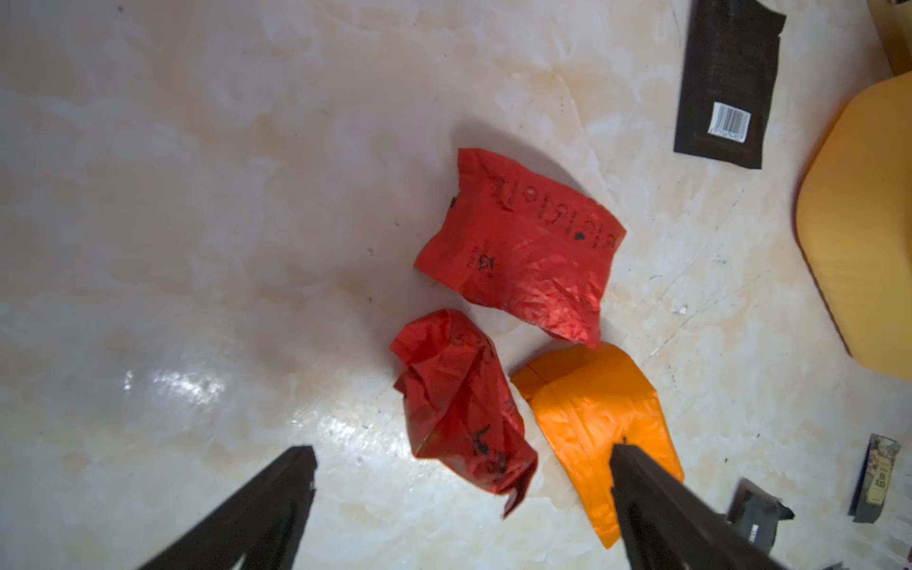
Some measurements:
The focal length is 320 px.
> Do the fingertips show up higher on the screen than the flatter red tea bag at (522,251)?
No.
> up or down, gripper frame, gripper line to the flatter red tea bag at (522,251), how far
42 mm up.
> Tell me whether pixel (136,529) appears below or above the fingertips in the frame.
Below.
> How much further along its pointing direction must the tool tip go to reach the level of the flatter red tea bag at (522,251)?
54 mm.
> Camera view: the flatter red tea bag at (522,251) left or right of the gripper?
Right.
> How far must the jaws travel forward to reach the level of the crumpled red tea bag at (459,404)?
17 mm.
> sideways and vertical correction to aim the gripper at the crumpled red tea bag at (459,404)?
0 mm right and 5 mm up.
